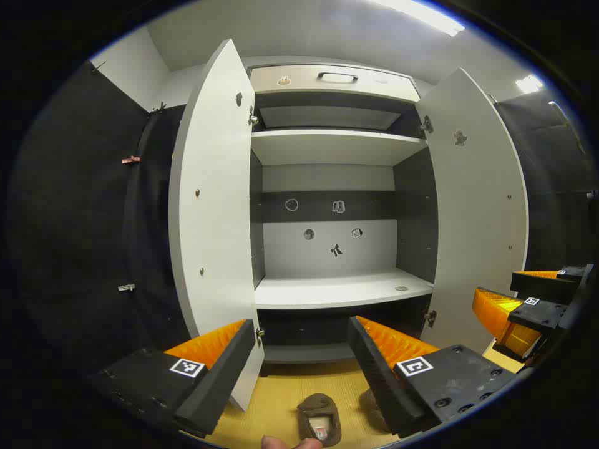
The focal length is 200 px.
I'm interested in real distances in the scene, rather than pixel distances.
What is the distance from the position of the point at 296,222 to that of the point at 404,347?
64.5 cm

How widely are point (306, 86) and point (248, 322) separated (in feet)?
1.993

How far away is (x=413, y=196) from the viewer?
57.6cm

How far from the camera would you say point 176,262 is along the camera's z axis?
0.173 meters

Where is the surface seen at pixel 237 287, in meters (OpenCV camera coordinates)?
(-0.113, 0.130, 0.334)

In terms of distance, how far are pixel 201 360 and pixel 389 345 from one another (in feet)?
0.360

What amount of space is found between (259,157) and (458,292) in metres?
0.739

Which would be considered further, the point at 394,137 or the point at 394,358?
the point at 394,137

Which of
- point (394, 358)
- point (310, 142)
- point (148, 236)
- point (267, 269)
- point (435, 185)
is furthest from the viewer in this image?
point (148, 236)

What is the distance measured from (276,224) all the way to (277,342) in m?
0.460

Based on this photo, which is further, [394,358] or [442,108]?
[442,108]

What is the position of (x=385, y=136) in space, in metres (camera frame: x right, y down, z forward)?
(0.241, -0.282, 0.471)

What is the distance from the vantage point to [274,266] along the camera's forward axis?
71.6 cm

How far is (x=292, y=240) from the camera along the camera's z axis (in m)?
0.717

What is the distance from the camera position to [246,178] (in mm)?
429

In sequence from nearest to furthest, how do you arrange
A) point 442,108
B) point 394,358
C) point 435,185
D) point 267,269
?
point 394,358 → point 442,108 → point 435,185 → point 267,269

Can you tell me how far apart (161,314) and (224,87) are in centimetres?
117.1

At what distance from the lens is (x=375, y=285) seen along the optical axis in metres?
0.517

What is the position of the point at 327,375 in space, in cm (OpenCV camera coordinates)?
(8.8, 54.6, 45.4)

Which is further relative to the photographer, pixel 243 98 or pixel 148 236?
pixel 148 236

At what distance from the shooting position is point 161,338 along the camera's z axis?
752 mm

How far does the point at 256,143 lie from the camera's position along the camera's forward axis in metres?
0.518

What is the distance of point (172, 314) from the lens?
0.826 metres
